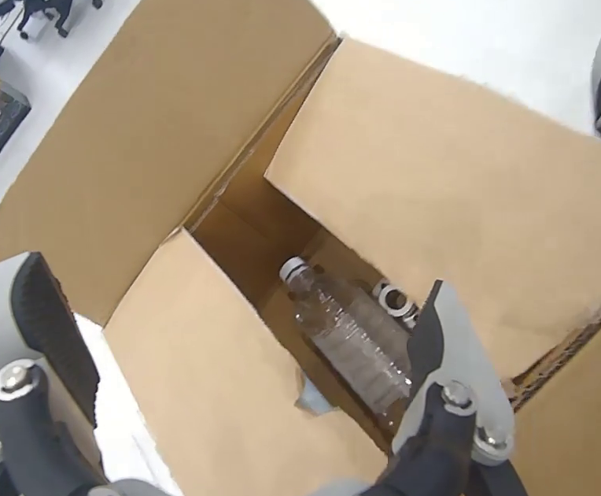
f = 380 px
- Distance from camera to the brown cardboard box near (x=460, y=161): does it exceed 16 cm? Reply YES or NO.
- YES
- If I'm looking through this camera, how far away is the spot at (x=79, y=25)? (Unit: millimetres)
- 2365 mm
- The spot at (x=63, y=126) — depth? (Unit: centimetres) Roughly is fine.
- 25 cm
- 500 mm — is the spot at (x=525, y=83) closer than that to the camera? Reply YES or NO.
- YES
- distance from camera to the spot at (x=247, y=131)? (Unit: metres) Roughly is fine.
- 0.30 m
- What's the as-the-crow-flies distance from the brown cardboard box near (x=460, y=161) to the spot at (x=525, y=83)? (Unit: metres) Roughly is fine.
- 0.22 m
